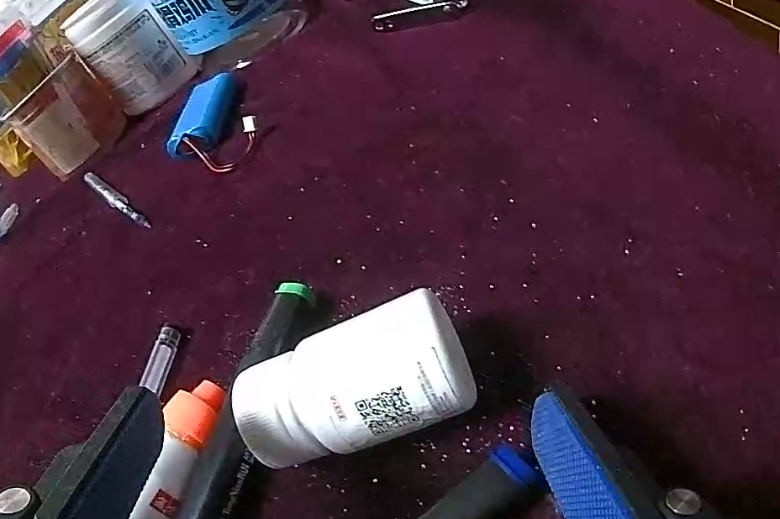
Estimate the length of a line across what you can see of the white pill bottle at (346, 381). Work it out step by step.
Real size ≈ 3.2 cm
Opposite edges: (326, 329), (373, 446)
Size in the image = √((373 − 326)² + (446 − 329)²) = 126 px
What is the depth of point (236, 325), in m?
0.190
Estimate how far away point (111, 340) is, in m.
0.221
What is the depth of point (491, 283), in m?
0.153
